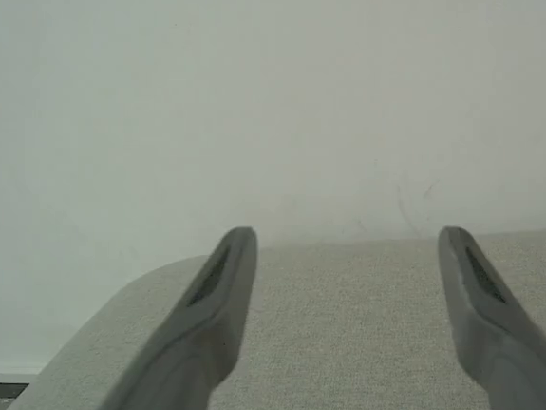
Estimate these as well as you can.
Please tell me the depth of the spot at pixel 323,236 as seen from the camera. ~62.9 centimetres
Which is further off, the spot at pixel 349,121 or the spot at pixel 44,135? the spot at pixel 44,135
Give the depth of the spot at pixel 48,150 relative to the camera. ~68.6 centimetres
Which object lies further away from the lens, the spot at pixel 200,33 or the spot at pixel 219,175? the spot at pixel 219,175
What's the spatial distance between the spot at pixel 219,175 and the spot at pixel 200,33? ~18.0 centimetres
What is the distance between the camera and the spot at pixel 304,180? ~59.9 centimetres
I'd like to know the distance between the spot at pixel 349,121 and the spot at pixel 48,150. ~41.4 centimetres
